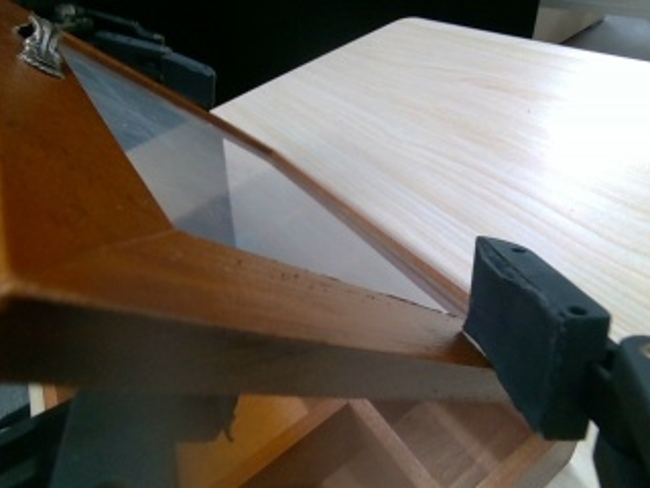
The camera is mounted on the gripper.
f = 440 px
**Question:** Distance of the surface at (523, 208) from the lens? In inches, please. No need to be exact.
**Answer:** About 13 in.

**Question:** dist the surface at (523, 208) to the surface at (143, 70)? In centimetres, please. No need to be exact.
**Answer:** They're about 28 cm apart.

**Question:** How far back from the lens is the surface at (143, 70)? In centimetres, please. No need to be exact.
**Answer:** The depth is 30 cm.

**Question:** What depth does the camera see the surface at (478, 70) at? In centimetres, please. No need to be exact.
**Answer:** About 50 cm.

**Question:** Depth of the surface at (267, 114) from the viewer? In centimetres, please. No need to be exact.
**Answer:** The depth is 54 cm.

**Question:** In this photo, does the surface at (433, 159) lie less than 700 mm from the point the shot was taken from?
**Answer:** yes

